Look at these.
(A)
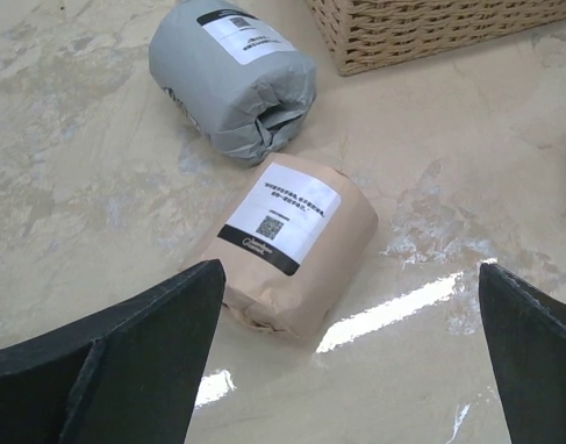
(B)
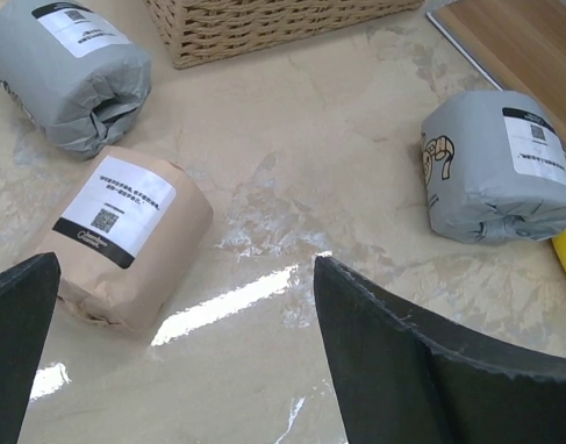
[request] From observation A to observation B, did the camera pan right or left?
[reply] right
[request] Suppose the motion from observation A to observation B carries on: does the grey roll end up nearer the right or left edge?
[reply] left
